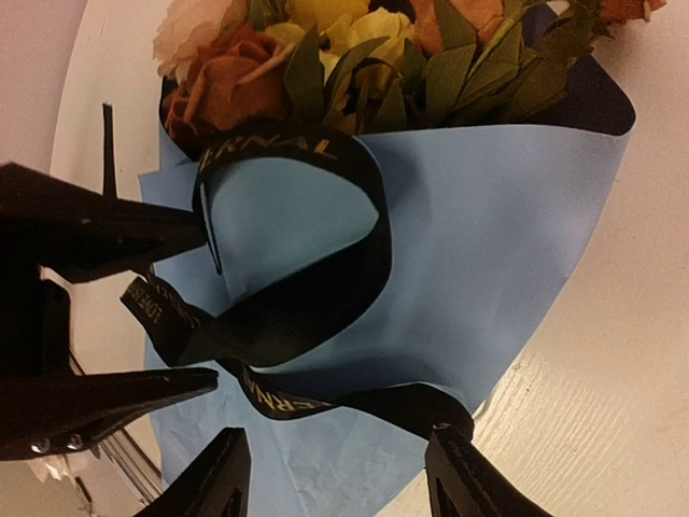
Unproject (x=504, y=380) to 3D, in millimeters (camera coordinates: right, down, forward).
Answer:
(78, 57, 156)

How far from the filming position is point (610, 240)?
126 millimetres

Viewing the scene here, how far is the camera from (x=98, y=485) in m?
0.537

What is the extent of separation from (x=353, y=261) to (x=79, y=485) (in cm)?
99.0

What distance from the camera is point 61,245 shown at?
114 millimetres

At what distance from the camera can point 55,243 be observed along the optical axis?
0.111 meters

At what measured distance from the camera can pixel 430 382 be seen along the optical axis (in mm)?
143

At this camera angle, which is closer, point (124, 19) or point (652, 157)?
point (652, 157)

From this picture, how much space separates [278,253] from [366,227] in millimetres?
29

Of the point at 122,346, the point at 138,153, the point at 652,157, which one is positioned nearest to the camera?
the point at 652,157

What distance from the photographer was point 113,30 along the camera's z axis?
0.362 meters

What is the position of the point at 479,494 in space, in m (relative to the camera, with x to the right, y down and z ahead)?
(0.029, 0.048, 0.061)

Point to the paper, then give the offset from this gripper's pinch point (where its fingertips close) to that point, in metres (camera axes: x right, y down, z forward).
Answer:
[484,215], offset (0.046, -0.065, 0.020)

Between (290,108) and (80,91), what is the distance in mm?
524

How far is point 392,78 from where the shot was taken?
12.4 cm

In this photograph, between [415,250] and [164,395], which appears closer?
[164,395]

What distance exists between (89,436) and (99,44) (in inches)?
20.75

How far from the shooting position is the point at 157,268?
20.4cm
